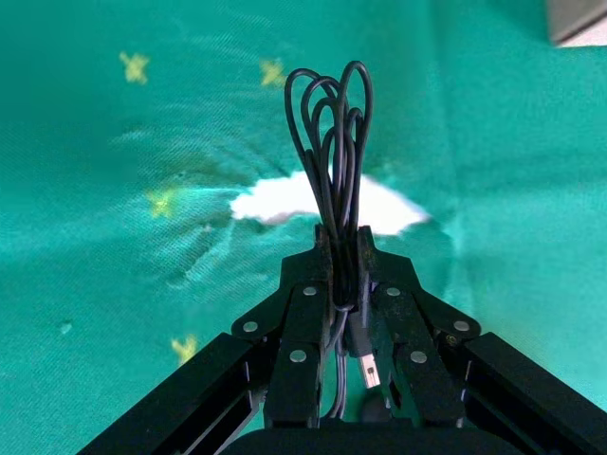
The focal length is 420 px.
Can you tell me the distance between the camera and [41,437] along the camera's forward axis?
0.625ft

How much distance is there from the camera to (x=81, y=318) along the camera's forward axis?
7.68 inches

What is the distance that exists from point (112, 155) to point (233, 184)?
59 millimetres

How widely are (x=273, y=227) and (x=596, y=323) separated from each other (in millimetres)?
210

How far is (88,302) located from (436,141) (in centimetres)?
20.0

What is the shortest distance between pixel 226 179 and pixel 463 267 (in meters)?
0.141

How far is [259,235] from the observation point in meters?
0.213

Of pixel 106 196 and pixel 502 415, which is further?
pixel 106 196

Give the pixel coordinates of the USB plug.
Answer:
(368, 364)

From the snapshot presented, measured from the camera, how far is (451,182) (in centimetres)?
23.5

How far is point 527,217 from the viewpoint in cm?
24.3

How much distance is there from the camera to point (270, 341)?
10.1 cm

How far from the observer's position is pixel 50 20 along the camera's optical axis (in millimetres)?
197

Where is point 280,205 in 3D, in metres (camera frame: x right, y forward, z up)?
(-0.012, 0.215, 0.011)

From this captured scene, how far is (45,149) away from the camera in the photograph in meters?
0.195

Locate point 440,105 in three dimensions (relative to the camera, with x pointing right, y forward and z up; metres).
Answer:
(0.079, 0.235, 0.070)

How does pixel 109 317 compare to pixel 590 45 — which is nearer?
pixel 109 317

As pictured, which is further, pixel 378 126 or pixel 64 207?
pixel 378 126
